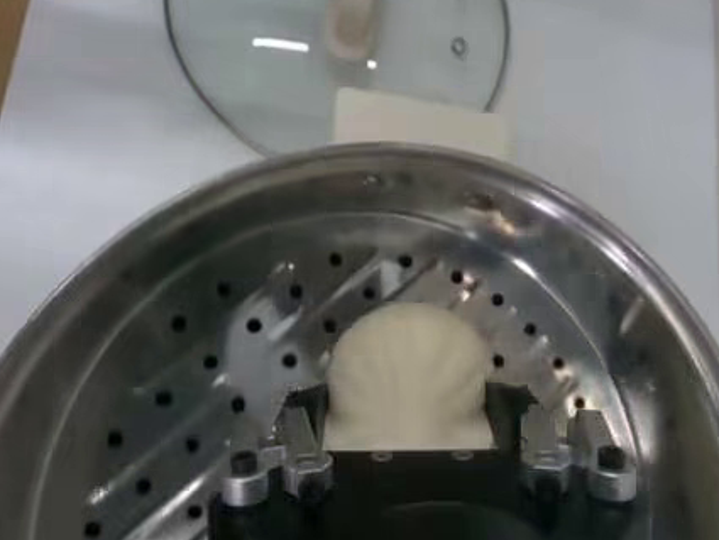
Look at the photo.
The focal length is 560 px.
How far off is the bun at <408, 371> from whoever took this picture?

Approx. 22.2 cm

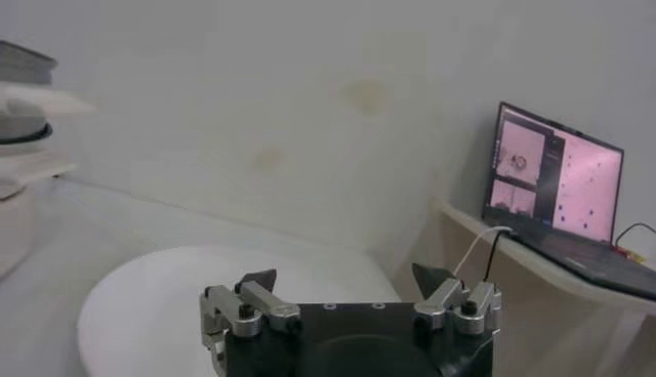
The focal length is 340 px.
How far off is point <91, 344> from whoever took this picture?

Approx. 26.5 cm

